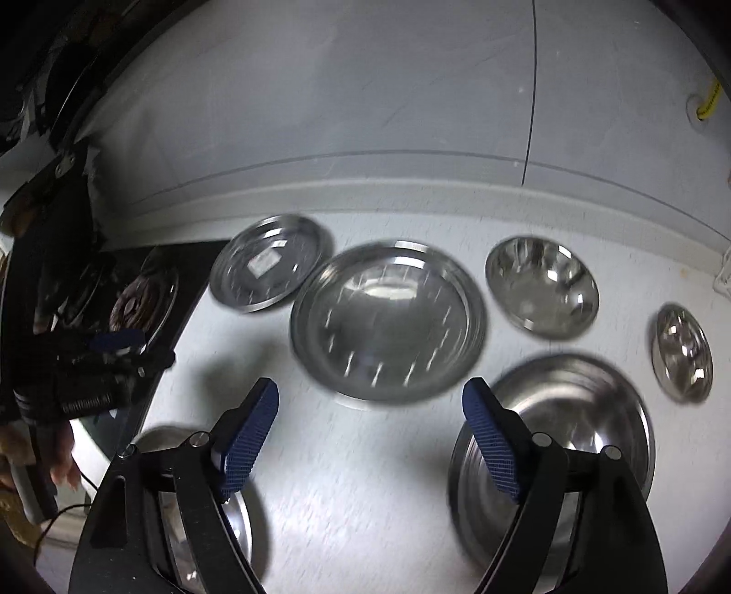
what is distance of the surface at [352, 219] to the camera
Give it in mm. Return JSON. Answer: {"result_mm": 363}
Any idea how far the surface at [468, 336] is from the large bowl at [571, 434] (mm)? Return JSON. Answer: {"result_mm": 132}
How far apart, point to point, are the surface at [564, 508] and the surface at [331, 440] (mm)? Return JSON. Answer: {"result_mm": 208}
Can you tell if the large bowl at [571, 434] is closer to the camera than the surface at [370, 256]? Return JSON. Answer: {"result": true}
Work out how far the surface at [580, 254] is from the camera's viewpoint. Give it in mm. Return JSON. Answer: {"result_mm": 262}
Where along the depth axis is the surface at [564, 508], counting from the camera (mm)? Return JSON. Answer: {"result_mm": 137}
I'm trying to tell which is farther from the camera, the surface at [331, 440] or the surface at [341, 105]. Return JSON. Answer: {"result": "surface at [341, 105]"}
